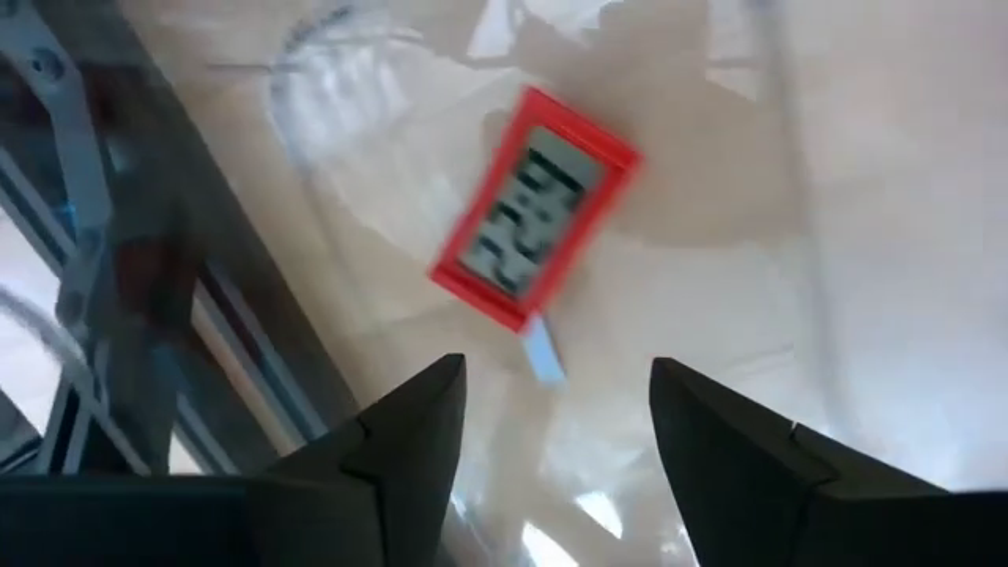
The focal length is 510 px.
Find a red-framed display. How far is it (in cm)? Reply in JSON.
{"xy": [536, 211], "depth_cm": 14.0}
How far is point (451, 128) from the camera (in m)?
0.15
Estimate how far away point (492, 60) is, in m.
0.14
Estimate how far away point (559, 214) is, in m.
0.14
